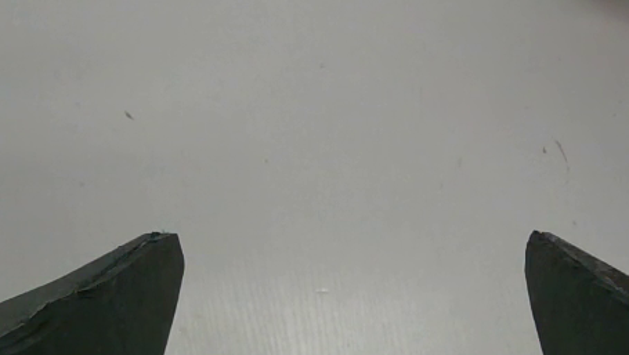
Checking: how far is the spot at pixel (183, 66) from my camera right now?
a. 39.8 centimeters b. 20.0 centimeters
a
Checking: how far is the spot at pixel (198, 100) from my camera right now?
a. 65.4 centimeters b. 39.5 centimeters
b
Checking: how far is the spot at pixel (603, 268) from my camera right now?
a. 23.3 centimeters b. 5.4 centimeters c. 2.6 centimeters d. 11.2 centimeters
d
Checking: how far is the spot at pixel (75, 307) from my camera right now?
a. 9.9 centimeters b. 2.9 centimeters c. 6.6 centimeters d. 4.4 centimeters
a
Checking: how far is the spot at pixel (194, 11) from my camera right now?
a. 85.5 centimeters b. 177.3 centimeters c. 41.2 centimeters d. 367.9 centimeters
c
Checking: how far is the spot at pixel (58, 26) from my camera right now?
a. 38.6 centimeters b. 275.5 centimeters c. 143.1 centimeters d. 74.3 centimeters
a
